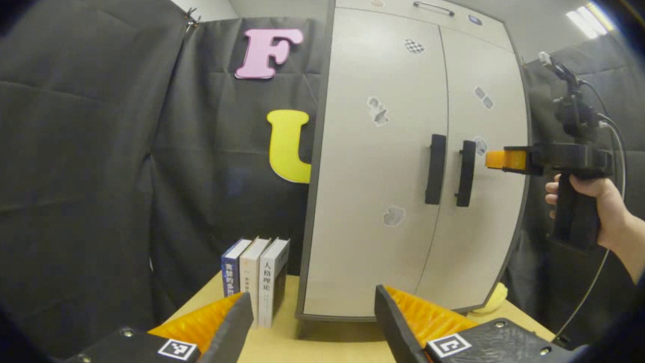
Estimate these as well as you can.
Input: What's the distance to the spot at column 512, row 176 from the camera position? Use cm.
Output: 42.5
Input: Depth reading at the shoe cabinet at pixel column 415, row 152? Use cm.
Output: 42.5
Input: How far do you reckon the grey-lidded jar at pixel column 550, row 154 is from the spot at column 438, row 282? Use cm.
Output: No grey-lidded jar in this image.
Input: What's the depth of the handle at pixel column 465, row 173 in this frame? Use cm.
Output: 39.1
